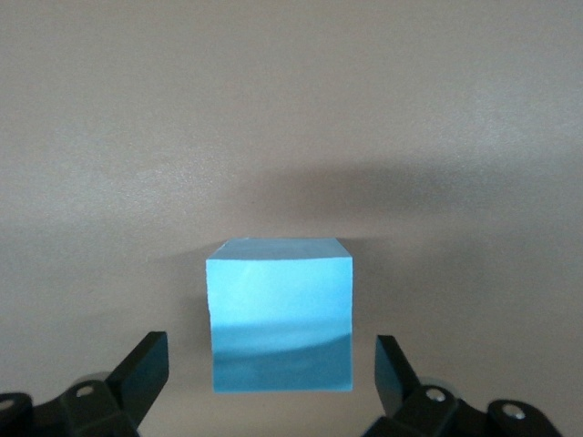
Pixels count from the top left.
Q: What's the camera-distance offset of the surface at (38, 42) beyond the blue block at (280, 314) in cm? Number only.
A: 4.2
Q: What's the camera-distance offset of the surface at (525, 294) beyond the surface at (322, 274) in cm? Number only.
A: 6.6
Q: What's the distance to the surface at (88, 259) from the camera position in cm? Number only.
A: 20.1
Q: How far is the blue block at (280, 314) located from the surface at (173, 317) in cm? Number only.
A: 9.0
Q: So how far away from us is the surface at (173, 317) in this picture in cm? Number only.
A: 20.6
